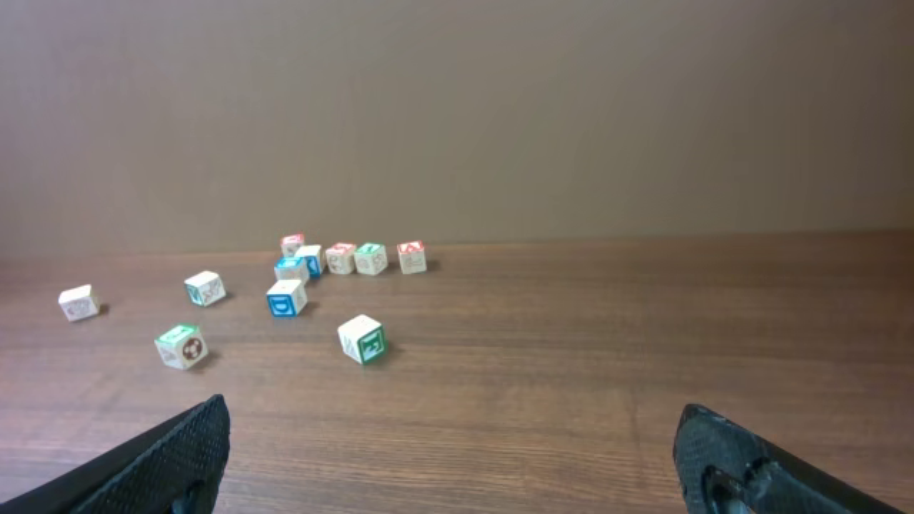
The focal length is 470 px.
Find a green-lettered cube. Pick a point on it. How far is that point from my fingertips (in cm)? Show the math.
Where the fingertips would meet: pixel (451, 425), depth ≈ 9.5 cm
Green-lettered cube: pixel (363, 340), depth ≈ 41.3 cm
Forward = object depth - fingertip depth = 41.3 - 9.5 = 31.8 cm
Right of the fingertips ≈ -7.9 cm
Down from the fingertips ≈ 4.1 cm
Straight-line distance = sqrt(forward^2 + right^2 + down^2) = sqrt(31.8^2 + (-7.9)^2 + 4.1^2) = 33.0 cm
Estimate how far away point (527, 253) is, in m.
0.59
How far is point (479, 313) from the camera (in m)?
0.48
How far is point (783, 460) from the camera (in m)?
0.07
